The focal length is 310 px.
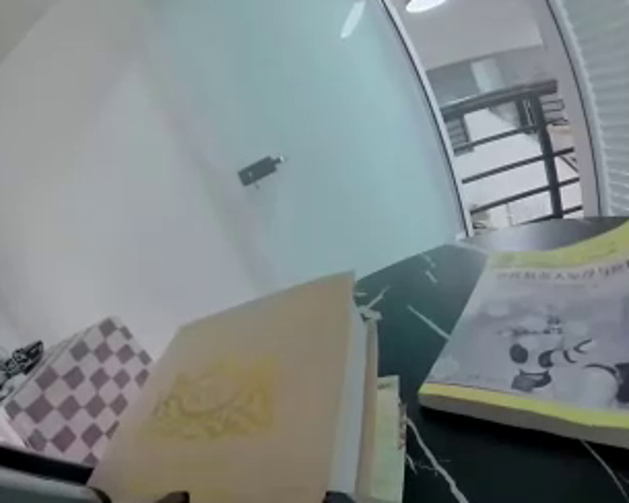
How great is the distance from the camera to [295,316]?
158 millimetres

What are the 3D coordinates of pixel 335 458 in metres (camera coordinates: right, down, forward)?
(0.010, 0.073, 0.096)

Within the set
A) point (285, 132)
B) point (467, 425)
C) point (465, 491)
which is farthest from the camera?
point (285, 132)

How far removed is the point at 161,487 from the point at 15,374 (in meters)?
1.35

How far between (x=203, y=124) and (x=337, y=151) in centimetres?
62.7

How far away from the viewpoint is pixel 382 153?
57.33 inches

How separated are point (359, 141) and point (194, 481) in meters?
1.50

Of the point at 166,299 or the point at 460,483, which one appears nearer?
the point at 460,483

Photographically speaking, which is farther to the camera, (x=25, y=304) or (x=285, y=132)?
(x=25, y=304)

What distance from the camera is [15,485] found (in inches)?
2.54

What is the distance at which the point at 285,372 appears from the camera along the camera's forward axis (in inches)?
5.10

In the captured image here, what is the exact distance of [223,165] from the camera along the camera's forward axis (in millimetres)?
1475

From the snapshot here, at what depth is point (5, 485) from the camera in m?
0.06

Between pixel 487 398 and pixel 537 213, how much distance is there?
2062 mm

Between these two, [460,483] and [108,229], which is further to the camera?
[108,229]

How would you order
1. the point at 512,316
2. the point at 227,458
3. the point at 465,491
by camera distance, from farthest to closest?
the point at 512,316
the point at 465,491
the point at 227,458

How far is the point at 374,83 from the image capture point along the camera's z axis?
1390 mm

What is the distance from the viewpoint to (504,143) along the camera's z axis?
171.6cm

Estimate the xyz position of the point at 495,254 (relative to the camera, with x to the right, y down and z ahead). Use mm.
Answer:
(234, -5, 392)

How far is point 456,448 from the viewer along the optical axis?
180 mm

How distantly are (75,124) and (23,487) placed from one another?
1.95m

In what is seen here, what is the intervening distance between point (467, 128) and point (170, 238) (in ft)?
5.58

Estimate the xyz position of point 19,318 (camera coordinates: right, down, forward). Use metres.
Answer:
(-2.218, 0.362, 1.707)
